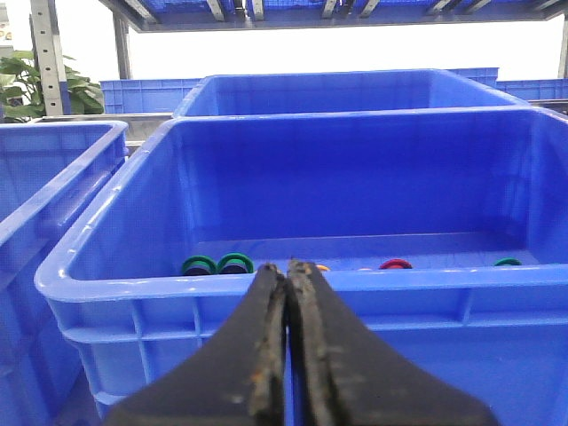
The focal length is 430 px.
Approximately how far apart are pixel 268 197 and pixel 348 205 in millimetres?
99

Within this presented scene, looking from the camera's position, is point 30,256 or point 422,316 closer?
point 422,316

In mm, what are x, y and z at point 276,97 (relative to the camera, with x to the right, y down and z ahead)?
(-15, -178, 805)

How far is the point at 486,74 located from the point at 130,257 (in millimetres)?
1539

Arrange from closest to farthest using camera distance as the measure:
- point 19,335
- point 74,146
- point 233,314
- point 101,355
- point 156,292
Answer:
1. point 233,314
2. point 156,292
3. point 101,355
4. point 19,335
5. point 74,146

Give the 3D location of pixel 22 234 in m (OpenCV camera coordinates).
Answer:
(-0.165, 0.026, 0.277)

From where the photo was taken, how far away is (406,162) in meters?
0.514

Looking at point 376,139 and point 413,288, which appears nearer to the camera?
point 413,288

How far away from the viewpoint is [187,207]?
515 mm

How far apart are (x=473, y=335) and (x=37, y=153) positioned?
0.479 m

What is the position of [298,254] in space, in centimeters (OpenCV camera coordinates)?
(1.7, 7.3, 52.2)

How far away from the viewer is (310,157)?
0.508m

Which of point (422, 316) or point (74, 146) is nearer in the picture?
point (422, 316)

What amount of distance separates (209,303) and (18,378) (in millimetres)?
161

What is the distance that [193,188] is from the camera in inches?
20.34

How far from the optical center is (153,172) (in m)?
0.392

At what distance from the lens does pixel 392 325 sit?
22.1cm

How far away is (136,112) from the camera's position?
1.525 meters

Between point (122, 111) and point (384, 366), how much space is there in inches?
63.02

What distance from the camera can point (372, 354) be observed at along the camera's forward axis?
2.79 inches

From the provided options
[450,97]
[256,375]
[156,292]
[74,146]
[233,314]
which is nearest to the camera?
[256,375]

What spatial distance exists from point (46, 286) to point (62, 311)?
15 millimetres

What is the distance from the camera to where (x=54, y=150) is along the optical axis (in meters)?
0.496
